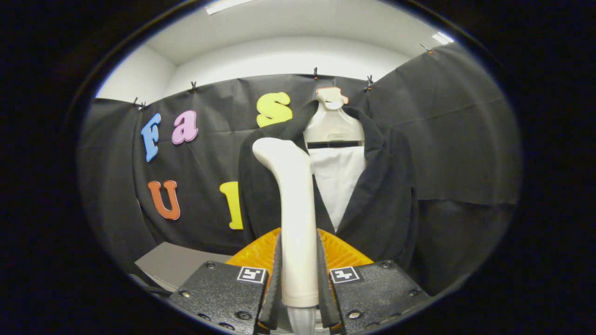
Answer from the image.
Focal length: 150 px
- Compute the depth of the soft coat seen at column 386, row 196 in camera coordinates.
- 29.4 cm
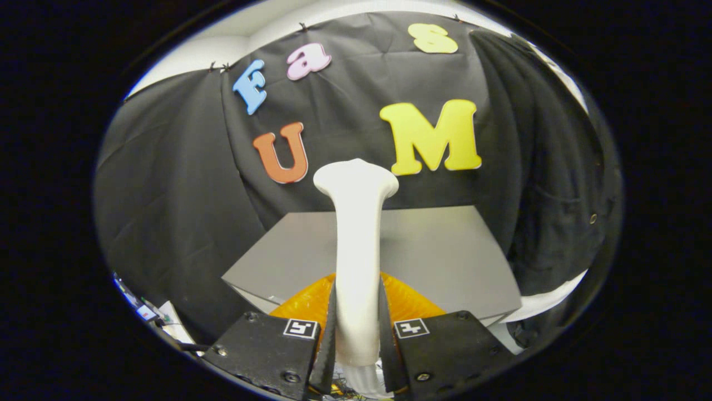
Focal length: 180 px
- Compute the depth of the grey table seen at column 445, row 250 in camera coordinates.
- 28.5 cm
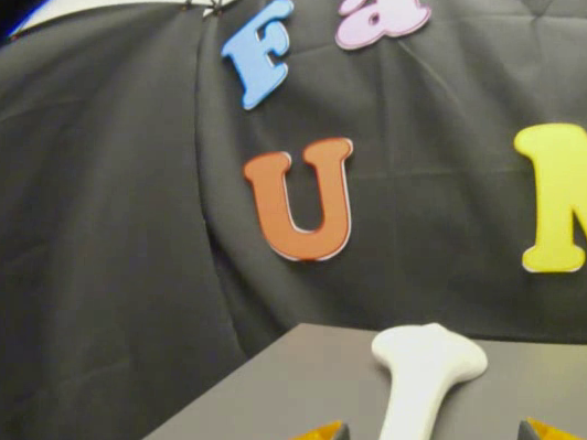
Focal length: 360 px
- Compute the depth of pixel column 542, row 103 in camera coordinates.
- 52.0 cm
